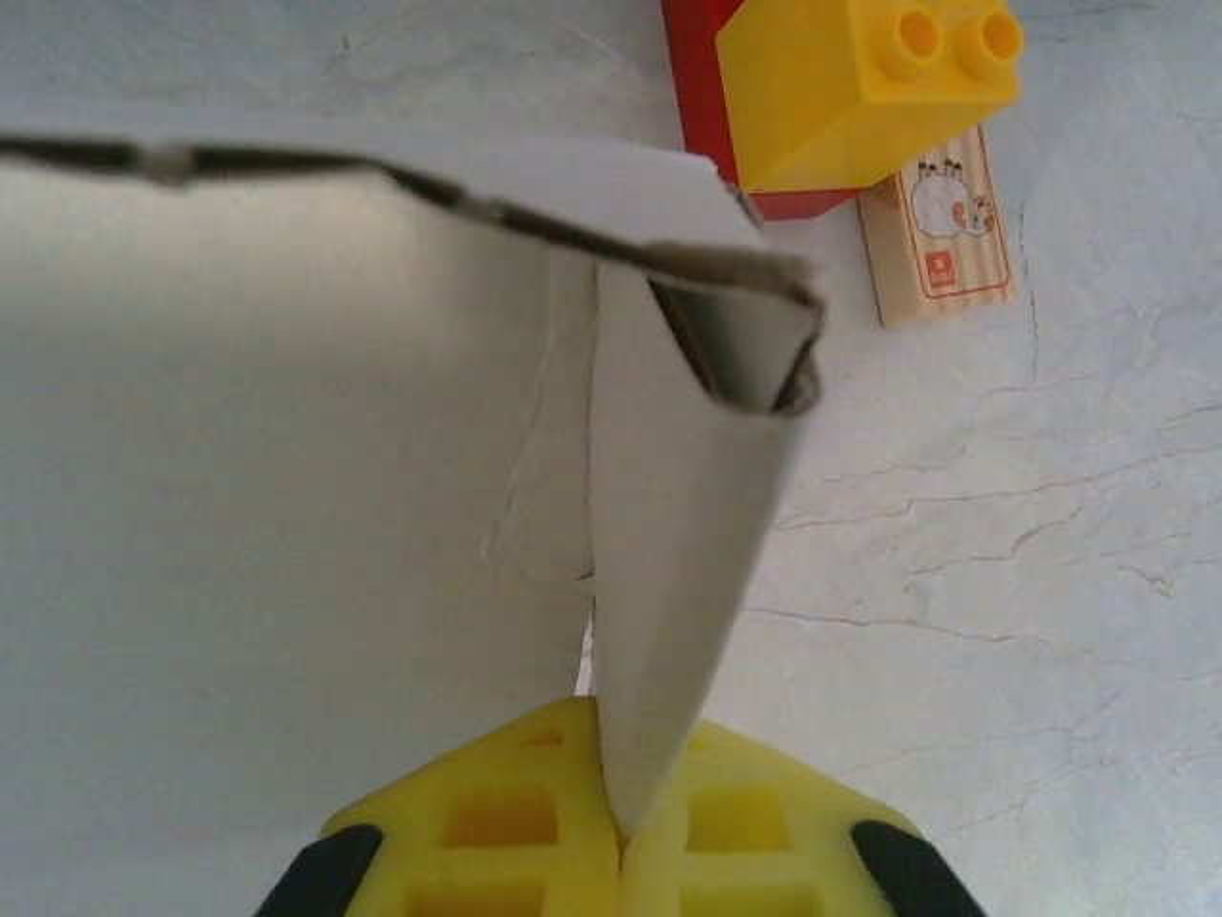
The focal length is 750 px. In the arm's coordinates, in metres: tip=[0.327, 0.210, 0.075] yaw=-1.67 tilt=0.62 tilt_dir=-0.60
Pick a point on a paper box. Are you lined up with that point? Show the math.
Paper box: pixel (287, 383)
Spot straight below the gripper: (537, 679)
Gap right in the picture ~ -0.041 m
Gap up in the picture ~ 0.048 m
Picture right, in the arm's axes = (cos(yaw), sin(yaw)) = (cos(-1.67), sin(-1.67)) = (-0.099, -0.995)
Picture up, in the arm's axes = (-sin(yaw), cos(yaw)) = (0.995, -0.099)
Move = gap right * picture right + gap up * picture up = -0.041 * (-0.099, -0.995) + 0.048 * (0.995, -0.099) = (0.052, 0.036) m
Target = tip + move = (0.327, 0.210) + (0.052, 0.036) = (0.379, 0.246) m
Distance to move = sqrt(0.052**2 + 0.036**2) = 0.063 m
Lined up (within 0.02 m)? 0.063 >= 0.02, so no
